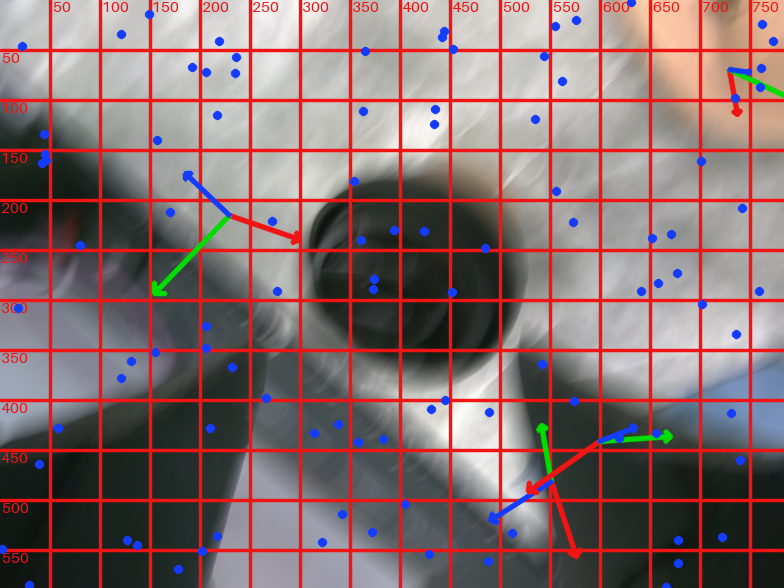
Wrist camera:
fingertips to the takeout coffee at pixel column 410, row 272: 36 millimeters.
